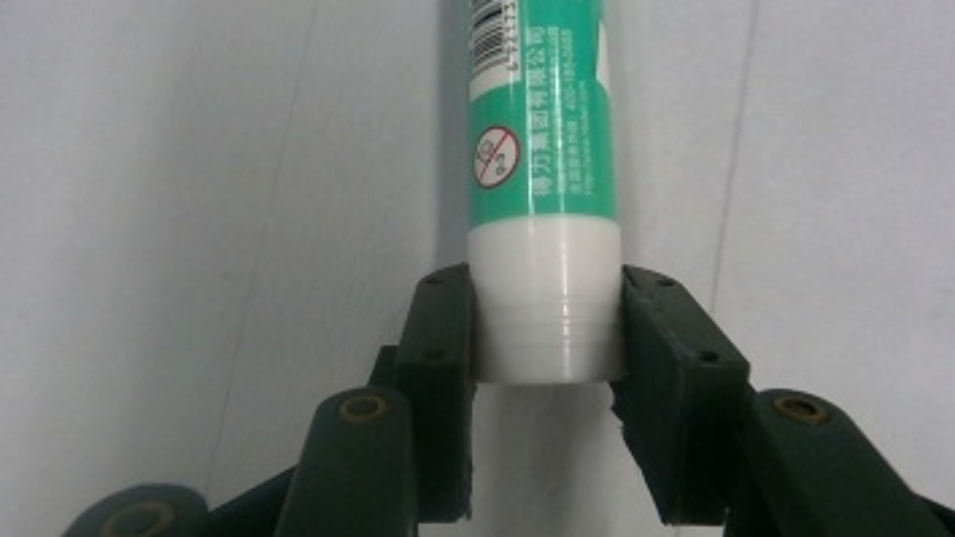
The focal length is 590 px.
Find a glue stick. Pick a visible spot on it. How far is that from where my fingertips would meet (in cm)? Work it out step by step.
Where the fingertips would meet: at (538, 327), depth ≈ 11.2 cm
Glue stick: at (543, 201), depth ≈ 8.7 cm
Ahead = object depth - fingertip depth = 8.7 - 11.2 = -2.5 cm
Right of the fingertips ≈ -0.1 cm
Down from the fingertips ≈ -2.1 cm
Distance = √(ahead² + right² + down²) = √((-2.5)² + (-0.1)² + (-2.1)²) = 3.3 cm
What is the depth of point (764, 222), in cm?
12.5
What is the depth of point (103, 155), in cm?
11.3
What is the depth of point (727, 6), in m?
0.128
